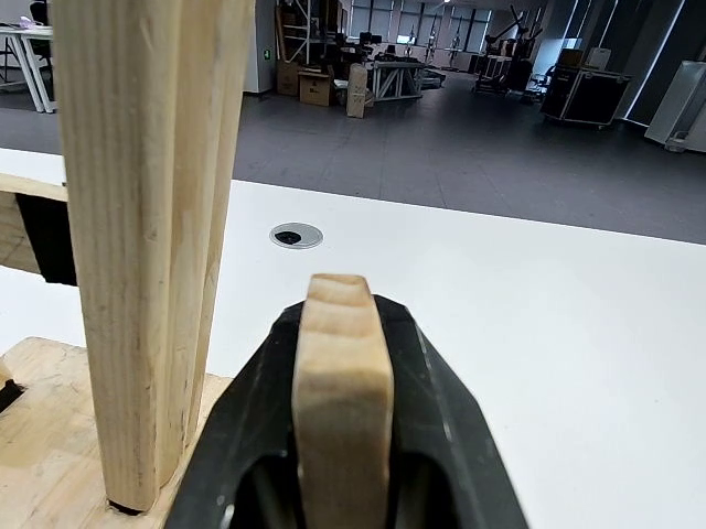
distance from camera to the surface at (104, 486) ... 135 millimetres.
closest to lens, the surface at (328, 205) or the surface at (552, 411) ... The surface at (552, 411).
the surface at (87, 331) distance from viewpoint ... 84 millimetres.
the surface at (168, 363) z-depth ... 98 millimetres.
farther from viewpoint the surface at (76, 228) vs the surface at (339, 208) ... The surface at (339, 208).
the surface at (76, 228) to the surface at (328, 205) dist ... 376 millimetres.
